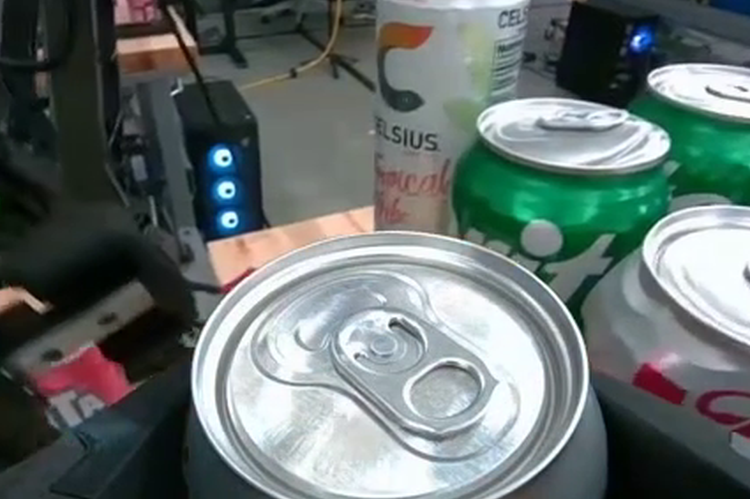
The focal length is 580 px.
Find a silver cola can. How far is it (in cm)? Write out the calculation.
Pixel: (396, 438)
Endpoints: (191, 424), (600, 424)
Span in the image = 600 - 191 = 409 px
Actual span ≈ 5.6 cm
Depth = focal length · actual span / span in the image = 580 · 5.6 / 409 = 7.9 cm
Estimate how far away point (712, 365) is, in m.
0.106
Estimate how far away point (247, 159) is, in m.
1.838
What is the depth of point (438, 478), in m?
0.069
